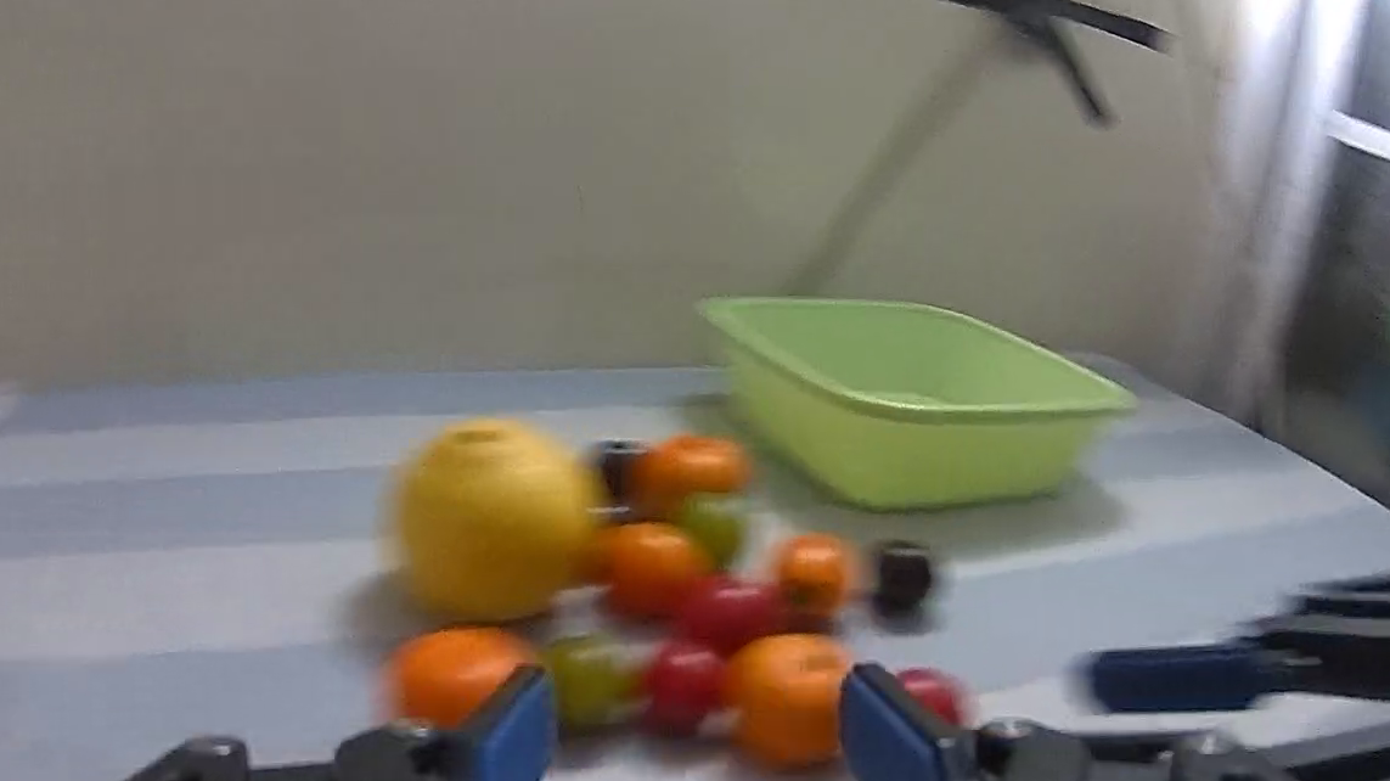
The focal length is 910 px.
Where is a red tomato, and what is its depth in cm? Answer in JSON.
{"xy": [721, 614], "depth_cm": 26.3}
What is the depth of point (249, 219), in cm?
39.3
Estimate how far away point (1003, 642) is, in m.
0.30
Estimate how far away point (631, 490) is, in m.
0.35
